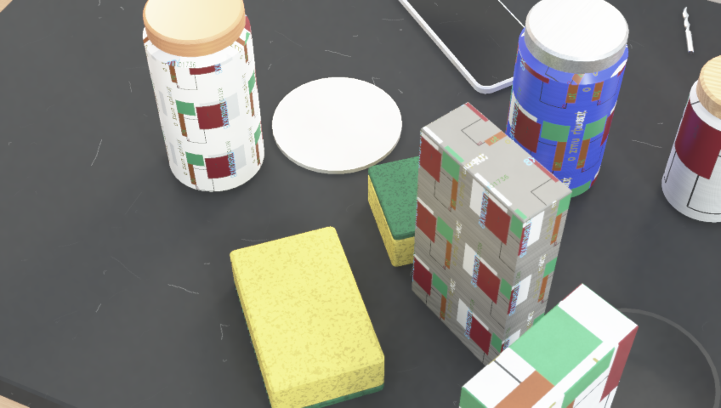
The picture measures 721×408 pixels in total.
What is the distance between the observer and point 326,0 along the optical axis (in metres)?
0.950

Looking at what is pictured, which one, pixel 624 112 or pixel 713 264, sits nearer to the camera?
pixel 713 264

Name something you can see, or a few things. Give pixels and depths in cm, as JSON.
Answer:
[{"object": "coaster", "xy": [337, 125], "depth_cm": 84.7}, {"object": "jar", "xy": [568, 86], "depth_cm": 70.6}]

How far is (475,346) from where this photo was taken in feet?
2.318

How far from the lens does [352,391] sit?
2.253 ft

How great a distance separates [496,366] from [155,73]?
33.4cm

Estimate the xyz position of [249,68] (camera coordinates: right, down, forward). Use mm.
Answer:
(-77, -94, 738)

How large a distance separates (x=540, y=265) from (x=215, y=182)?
27.3cm

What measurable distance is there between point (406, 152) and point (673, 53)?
0.255m

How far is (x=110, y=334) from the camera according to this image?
72.7 cm

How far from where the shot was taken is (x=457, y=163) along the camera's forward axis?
608 mm

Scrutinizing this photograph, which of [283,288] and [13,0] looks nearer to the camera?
[283,288]

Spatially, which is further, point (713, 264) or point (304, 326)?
point (713, 264)

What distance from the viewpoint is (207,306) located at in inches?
29.20

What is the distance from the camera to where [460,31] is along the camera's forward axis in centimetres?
91.1

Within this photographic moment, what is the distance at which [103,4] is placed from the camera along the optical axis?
948 millimetres

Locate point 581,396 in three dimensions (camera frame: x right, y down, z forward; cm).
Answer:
(11.1, 9.7, 54.0)

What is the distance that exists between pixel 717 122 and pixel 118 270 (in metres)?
0.425
